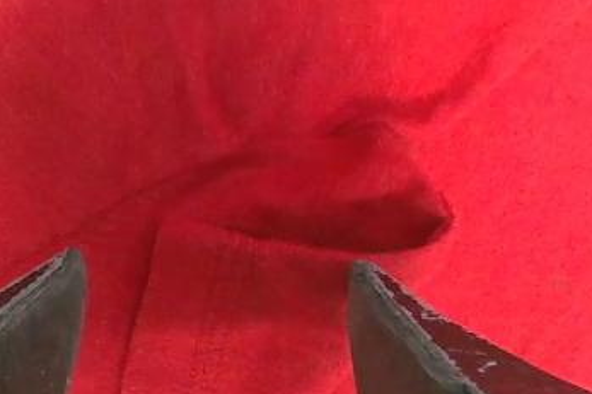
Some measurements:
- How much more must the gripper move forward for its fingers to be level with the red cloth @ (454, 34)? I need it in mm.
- Approximately 72 mm.
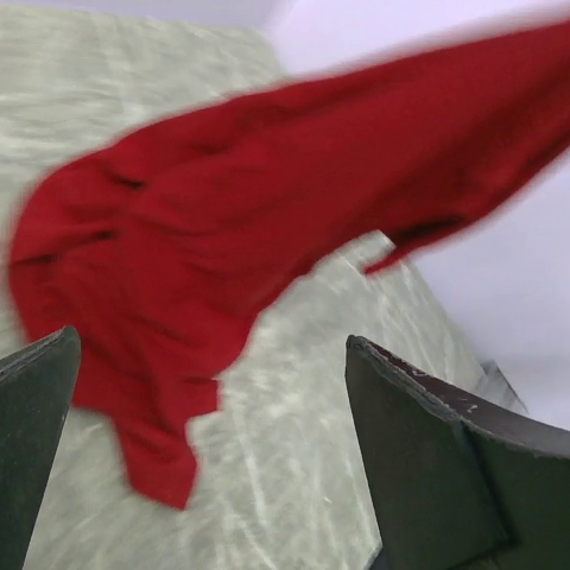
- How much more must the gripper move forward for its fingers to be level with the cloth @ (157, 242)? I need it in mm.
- Approximately 181 mm.
